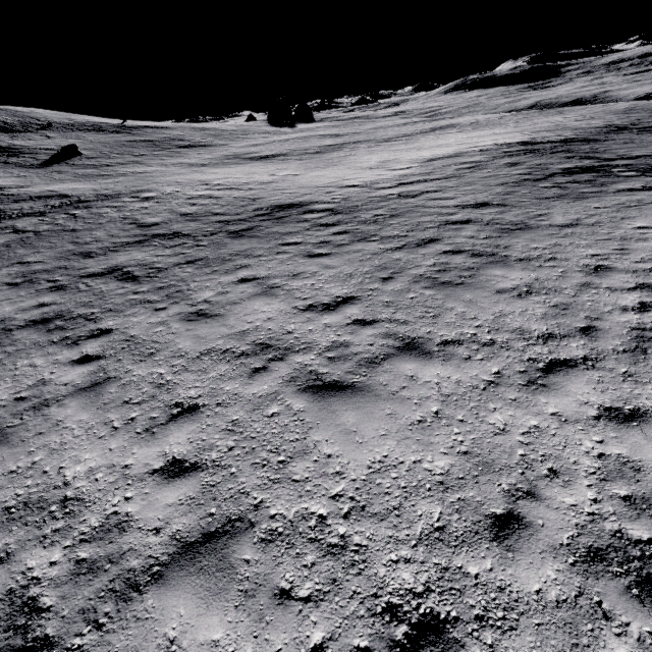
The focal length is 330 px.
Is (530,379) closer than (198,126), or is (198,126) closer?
(530,379)

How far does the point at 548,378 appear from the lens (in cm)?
486

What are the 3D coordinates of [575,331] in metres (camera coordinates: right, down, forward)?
(4.34, 0.10, 5.68)

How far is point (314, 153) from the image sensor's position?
3238 cm

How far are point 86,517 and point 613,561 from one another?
5.60m

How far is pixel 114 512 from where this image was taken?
12.9 feet

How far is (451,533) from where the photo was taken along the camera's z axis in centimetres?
331

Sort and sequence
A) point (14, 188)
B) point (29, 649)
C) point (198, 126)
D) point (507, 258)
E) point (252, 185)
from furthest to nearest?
1. point (198, 126)
2. point (14, 188)
3. point (252, 185)
4. point (507, 258)
5. point (29, 649)

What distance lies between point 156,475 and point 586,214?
528 inches

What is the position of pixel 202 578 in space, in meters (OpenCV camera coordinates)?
(-1.24, 2.52, 3.25)

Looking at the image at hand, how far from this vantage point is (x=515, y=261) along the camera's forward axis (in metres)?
8.15

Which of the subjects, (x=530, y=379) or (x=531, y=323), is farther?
(x=531, y=323)

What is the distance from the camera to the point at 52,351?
7250mm

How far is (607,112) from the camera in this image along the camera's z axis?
32031 mm

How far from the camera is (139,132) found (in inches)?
1969

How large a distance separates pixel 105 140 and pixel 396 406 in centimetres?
5493

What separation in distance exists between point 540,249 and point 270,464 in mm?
8643

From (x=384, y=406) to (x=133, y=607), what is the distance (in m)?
3.51

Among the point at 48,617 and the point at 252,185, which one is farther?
the point at 252,185

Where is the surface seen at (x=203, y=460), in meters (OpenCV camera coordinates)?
(-1.65, 1.82, 4.39)

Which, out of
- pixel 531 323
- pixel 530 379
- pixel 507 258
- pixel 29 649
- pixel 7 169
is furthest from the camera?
pixel 7 169

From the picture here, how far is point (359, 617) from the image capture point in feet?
9.36

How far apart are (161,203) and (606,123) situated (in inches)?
1381
